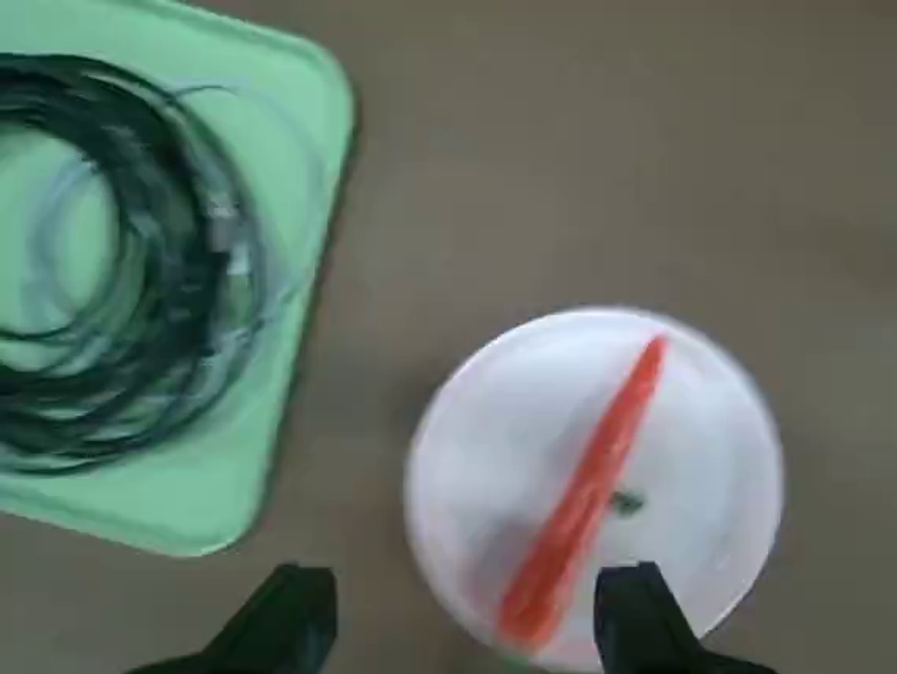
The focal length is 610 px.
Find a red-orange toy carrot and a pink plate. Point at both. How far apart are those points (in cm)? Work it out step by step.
Red-orange toy carrot: at (592, 471), depth ≈ 30.5 cm
Pink plate: at (710, 411), depth ≈ 30.8 cm
Difference in the image plane ≈ 6.7 cm
Depth difference = 30.8 - 30.5 = 0.3 cm
Total distance = √(difference in the image plane² + depth difference²) = √(6.7² + 0.3²) = 6.7 cm
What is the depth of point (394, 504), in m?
0.322
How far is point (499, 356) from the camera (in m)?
0.299
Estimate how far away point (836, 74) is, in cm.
30.2
